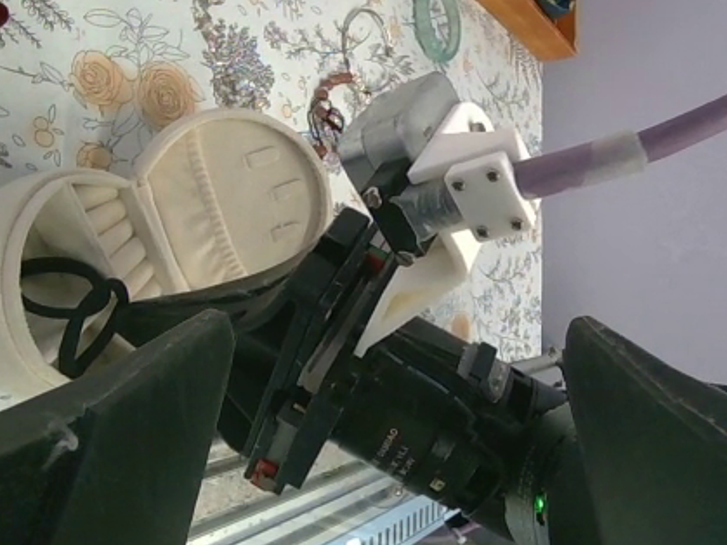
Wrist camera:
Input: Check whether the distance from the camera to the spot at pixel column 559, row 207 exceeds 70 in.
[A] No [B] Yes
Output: [A] No
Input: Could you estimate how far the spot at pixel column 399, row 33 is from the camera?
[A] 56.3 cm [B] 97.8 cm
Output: [A] 56.3 cm
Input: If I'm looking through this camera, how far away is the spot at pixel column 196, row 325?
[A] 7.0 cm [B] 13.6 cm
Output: [B] 13.6 cm
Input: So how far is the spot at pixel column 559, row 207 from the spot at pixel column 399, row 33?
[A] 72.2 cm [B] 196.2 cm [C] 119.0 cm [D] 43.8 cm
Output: [D] 43.8 cm
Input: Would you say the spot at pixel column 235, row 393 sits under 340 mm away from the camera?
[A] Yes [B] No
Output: [A] Yes
